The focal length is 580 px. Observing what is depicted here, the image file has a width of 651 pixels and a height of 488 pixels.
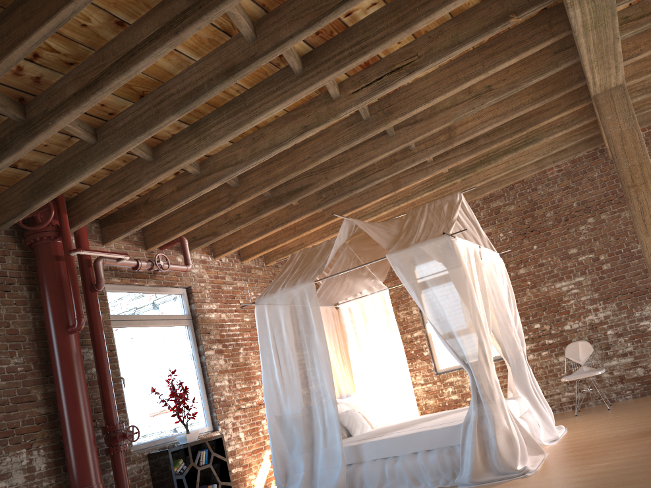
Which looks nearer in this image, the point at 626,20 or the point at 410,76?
the point at 410,76

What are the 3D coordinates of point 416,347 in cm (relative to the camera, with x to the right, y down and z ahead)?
(140, 159, 882)

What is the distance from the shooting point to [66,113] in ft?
13.3

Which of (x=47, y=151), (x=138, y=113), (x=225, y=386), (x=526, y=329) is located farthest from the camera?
(x=526, y=329)

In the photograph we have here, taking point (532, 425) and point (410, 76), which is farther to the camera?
point (532, 425)

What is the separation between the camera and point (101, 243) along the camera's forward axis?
250 inches

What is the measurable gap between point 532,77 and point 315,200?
2.86 meters

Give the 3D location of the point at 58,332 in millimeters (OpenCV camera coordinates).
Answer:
(-2361, 790, 5252)

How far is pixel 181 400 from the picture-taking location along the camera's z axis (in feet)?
20.1

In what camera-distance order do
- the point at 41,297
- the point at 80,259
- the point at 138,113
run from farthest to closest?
the point at 80,259
the point at 41,297
the point at 138,113

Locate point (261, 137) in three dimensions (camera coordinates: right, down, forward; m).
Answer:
(-0.59, -0.96, 5.44)

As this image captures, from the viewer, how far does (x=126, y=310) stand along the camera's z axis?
254 inches

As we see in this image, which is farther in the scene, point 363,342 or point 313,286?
point 363,342

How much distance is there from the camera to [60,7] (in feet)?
10.5

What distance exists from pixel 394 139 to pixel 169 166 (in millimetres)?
2276

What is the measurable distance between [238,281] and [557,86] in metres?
4.71

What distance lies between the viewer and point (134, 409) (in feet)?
19.9

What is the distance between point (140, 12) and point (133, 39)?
0.55 ft

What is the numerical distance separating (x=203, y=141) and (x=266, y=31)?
1283 millimetres

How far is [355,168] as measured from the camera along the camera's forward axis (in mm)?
6270

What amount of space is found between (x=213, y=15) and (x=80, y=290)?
3487mm

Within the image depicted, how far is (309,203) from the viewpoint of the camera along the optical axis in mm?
7215

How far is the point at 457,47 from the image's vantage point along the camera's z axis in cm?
458
